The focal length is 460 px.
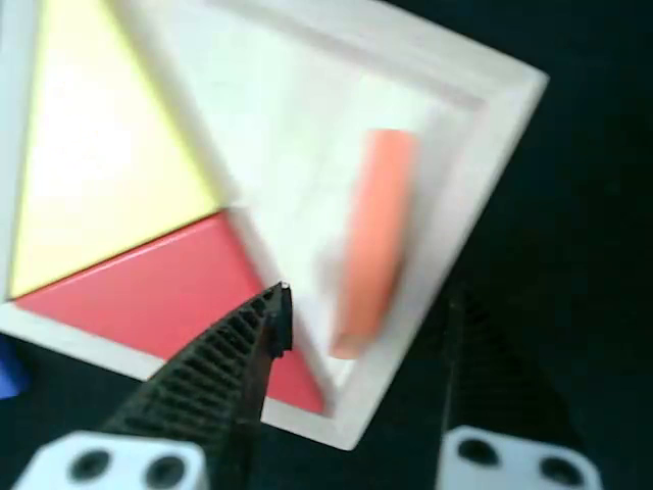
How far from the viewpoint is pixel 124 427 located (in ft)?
0.269

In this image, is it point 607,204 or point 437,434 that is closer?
point 607,204

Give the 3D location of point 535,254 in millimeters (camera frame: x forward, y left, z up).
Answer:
(129, -59, -5)

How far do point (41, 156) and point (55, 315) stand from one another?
45mm

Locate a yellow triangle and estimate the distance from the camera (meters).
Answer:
(101, 173), 0.123 meters

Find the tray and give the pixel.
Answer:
(500, 123)

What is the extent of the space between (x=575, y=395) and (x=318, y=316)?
3.33 inches

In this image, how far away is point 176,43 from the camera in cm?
11.2

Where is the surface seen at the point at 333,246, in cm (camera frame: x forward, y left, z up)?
(13.0, -0.3, -0.2)

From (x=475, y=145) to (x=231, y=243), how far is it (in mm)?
69

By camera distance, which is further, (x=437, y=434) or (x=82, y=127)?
(x=437, y=434)

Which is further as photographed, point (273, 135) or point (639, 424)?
point (639, 424)

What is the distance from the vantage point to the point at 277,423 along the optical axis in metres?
0.147

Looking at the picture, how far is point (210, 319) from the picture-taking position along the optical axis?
0.135 m

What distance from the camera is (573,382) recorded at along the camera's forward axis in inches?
5.66

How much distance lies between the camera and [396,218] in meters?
0.121

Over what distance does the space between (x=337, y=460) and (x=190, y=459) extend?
9.7 centimetres

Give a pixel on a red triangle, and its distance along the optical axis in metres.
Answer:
[172, 297], 0.132 metres

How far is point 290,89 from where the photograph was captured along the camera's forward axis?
115 mm

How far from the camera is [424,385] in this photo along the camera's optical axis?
14.6 cm
